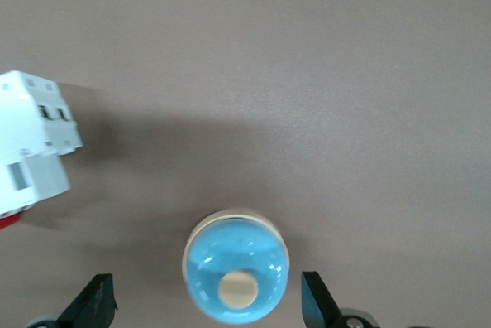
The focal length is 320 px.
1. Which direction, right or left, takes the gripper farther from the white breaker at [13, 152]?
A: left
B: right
B
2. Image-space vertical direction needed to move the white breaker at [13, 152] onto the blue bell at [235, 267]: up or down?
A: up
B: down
B
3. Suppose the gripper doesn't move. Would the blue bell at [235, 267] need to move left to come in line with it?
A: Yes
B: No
A
